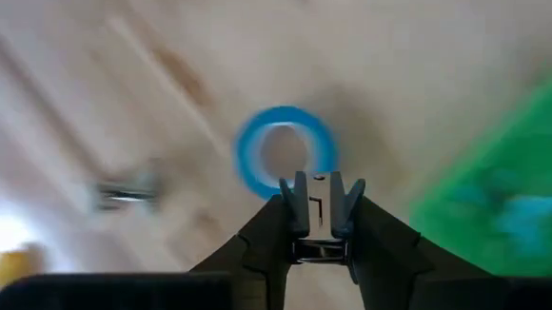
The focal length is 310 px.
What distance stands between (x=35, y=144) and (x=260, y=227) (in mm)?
261

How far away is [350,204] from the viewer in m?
0.093

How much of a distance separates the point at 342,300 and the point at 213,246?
4.03 inches

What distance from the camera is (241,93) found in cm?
22.0

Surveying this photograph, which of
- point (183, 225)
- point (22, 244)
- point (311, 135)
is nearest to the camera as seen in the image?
point (311, 135)

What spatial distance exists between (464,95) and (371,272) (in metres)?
0.166

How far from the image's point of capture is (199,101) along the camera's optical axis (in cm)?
22.6

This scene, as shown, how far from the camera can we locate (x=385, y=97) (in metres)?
0.202

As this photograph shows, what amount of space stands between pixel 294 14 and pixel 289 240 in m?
0.170

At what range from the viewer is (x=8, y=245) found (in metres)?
0.269

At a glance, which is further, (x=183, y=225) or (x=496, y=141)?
(x=183, y=225)

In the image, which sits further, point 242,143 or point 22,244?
point 22,244

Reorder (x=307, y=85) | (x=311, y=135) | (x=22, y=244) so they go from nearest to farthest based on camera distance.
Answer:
(x=311, y=135), (x=307, y=85), (x=22, y=244)

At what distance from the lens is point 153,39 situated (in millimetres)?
229

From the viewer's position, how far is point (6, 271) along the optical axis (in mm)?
252

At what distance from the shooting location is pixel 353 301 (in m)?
0.216

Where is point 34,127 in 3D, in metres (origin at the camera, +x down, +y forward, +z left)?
(-0.022, 0.254, 0.194)

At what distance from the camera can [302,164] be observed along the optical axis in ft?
0.708

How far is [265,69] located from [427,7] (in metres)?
0.113

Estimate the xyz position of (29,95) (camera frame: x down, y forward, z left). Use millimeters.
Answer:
(-47, 253, 196)

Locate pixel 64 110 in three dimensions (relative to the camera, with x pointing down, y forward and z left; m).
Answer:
(-0.035, 0.248, 0.166)

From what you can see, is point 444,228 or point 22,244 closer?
point 444,228

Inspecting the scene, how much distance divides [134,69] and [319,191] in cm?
19.7
